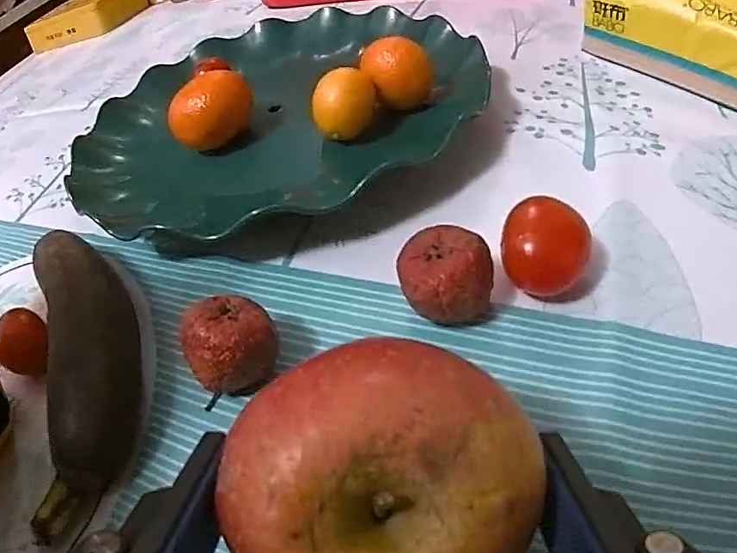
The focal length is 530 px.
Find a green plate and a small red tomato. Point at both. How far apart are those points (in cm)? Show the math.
Green plate: pixel (132, 177), depth ≈ 25.5 cm
Small red tomato: pixel (548, 240), depth ≈ 16.2 cm
Difference across the image ≈ 19.4 cm
Depth difference = 25.5 - 16.2 = 9.3 cm
Straight-line distance = √(difference across the image² + depth difference²) = √(19.4² + 9.3²) = 21.5 cm
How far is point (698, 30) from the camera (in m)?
0.231
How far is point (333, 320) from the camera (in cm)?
18.5
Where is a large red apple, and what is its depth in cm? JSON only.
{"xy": [380, 483], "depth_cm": 8.9}
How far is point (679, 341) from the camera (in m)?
0.157
